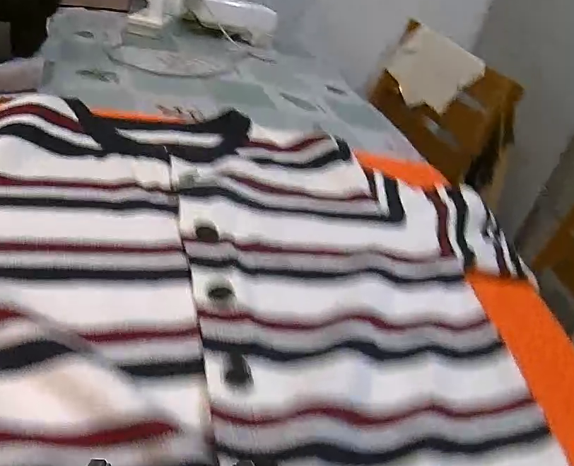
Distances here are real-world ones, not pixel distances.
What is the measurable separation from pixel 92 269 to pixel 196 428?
13.6 cm

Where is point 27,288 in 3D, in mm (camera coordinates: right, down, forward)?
(-157, 30, 295)

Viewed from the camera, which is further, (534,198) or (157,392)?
(534,198)

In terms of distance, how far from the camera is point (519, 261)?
563 mm

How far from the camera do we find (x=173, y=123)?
0.553 m

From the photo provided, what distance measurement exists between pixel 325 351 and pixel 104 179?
230 millimetres

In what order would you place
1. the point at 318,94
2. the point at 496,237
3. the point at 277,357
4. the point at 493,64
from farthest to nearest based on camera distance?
1. the point at 493,64
2. the point at 318,94
3. the point at 496,237
4. the point at 277,357

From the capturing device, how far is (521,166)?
1390 mm

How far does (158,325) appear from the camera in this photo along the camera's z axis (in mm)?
307

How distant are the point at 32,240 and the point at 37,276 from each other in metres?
0.038

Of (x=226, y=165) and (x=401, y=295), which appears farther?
(x=226, y=165)

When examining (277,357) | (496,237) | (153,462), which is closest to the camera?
(153,462)

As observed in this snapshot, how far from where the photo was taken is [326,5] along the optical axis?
1.349 metres

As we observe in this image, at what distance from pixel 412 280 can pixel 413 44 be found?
1109 mm

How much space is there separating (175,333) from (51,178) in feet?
0.625

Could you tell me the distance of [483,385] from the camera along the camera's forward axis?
36.1cm

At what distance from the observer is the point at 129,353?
281 mm

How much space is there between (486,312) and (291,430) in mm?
277

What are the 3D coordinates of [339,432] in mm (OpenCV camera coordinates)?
(32, 109, 281)

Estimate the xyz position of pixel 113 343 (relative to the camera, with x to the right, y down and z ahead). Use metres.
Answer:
(-0.098, 0.061, 0.284)

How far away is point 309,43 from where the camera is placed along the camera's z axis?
4.604 ft

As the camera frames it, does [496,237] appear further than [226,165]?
Yes

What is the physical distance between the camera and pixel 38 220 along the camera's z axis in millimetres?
353
